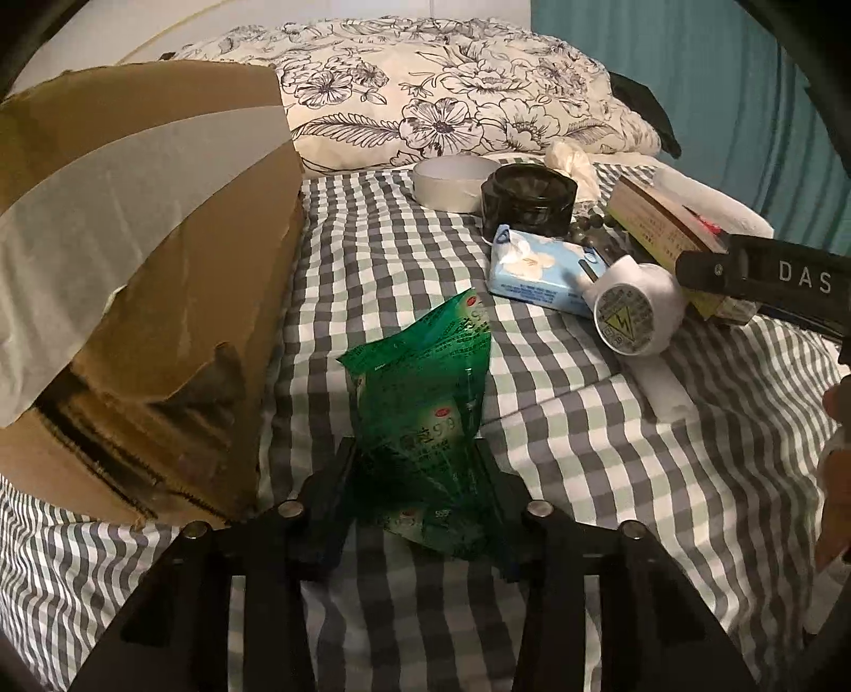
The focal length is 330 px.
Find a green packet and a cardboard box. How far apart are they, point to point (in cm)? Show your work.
Green packet: at (415, 382), depth ~ 9.9 cm
Cardboard box: at (666, 229), depth ~ 12.5 cm
Offset in the image plane ~ 15.3 cm
Depth offset = 12.5 - 9.9 = 2.6 cm
Distance = sqrt(offset in the image plane**2 + depth offset**2) = sqrt(15.3**2 + 2.6**2) = 15.5 cm
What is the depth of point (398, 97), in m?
0.304
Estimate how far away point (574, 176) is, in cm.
23.3
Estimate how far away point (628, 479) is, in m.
0.104
